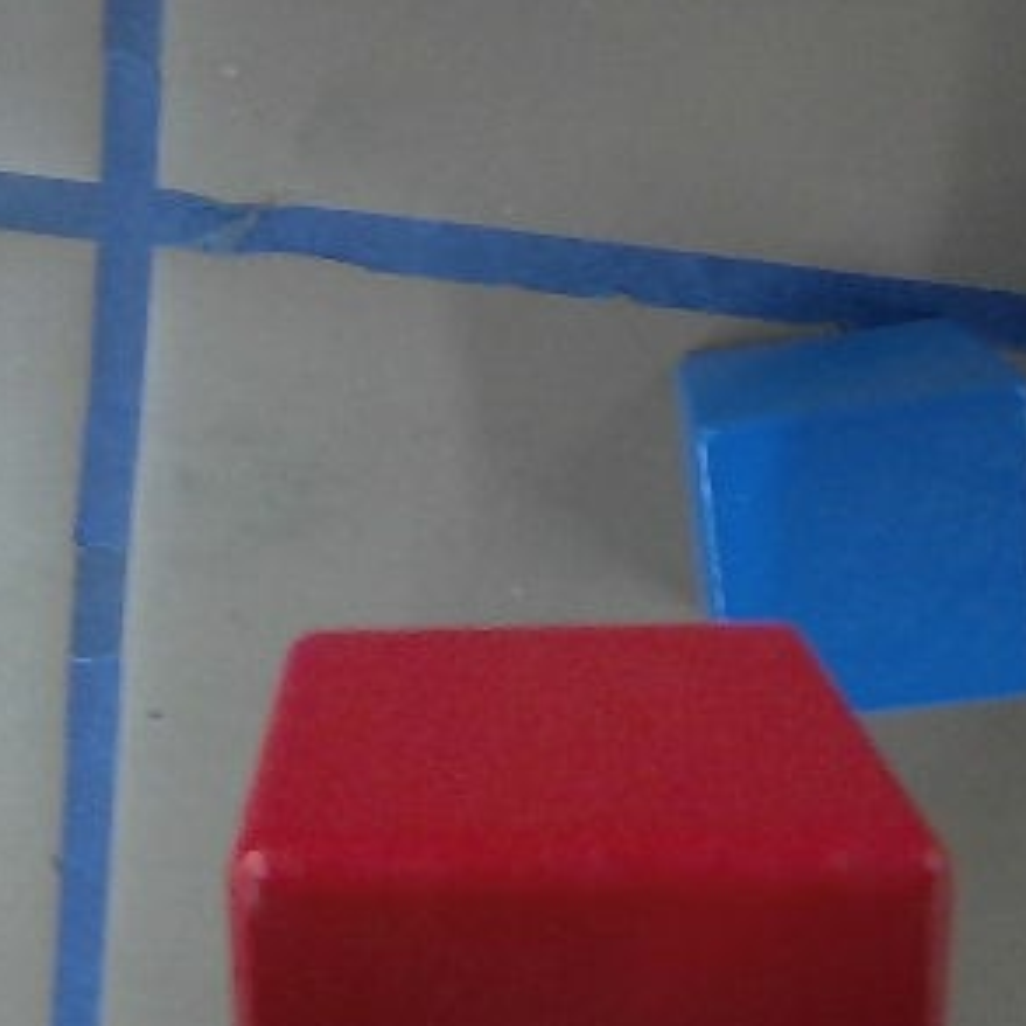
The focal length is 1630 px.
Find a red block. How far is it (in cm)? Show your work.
Position in the image: (593, 894)
Endpoints: (239, 1006), (940, 1006)
Size in the image = 940 - 239 = 701 px
True size: about 5.0 cm
Distance = focal length * true size / size in the image = 1630 * 5.0 / 701 = 11.6 cm
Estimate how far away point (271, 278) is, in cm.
28.4
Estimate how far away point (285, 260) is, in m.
0.283
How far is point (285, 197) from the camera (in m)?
0.279
